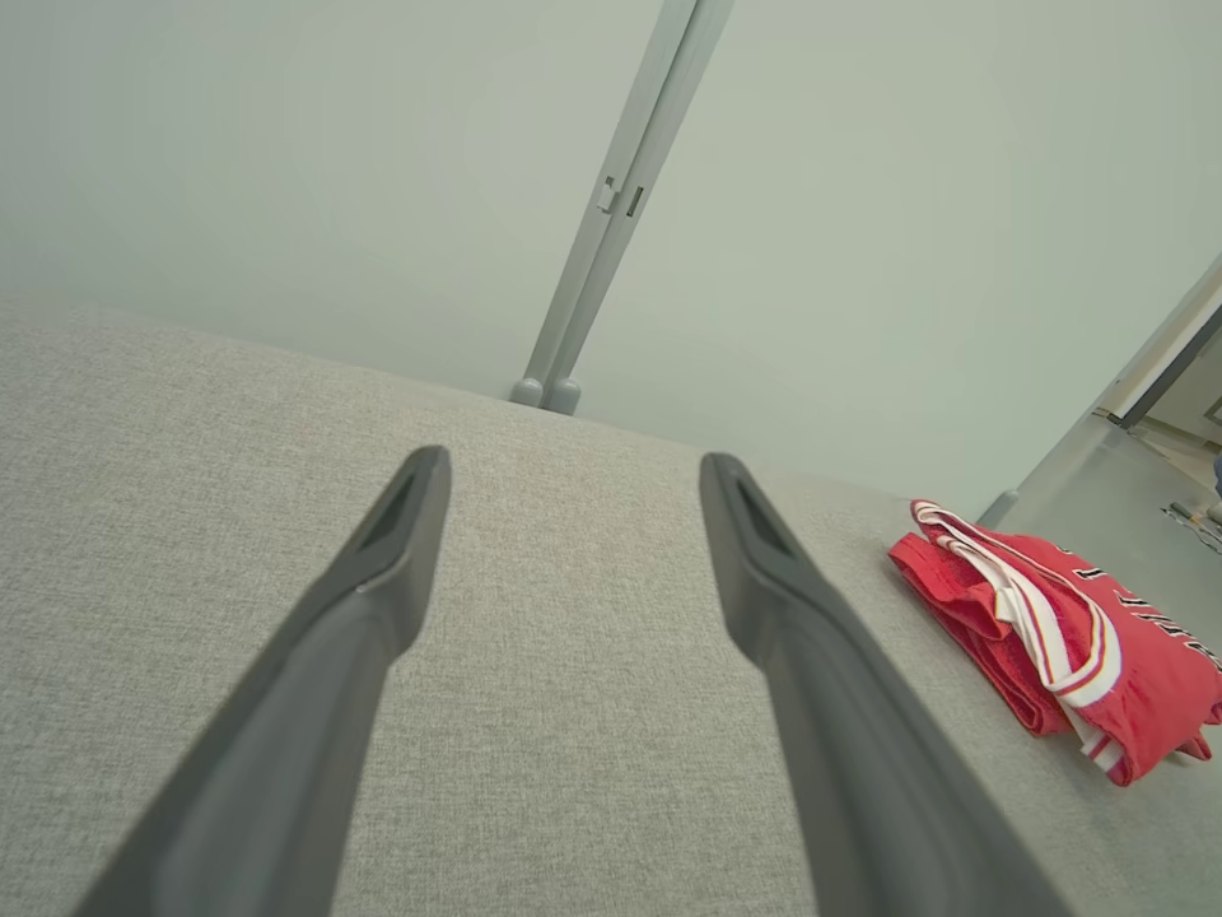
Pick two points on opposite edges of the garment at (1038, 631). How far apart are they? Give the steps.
Actual size ≈ 22.8 cm
Edges: (903, 537), (1210, 751)
Size in the image = √((1210 − 903)² + (751 − 537)²) = 374 px
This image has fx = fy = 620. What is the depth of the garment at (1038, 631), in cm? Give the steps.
Depth = focal length × actual size ÷ size in the image = 620 × 22.8 ÷ 374 = 37.8 cm
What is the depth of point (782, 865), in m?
0.23
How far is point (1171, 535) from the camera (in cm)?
229.0
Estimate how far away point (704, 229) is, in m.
0.74
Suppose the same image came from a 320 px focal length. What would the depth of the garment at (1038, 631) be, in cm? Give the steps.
Depth = focal length × actual size ÷ size in the image = 320 × 22.8 ÷ 374 = 19.5 cm
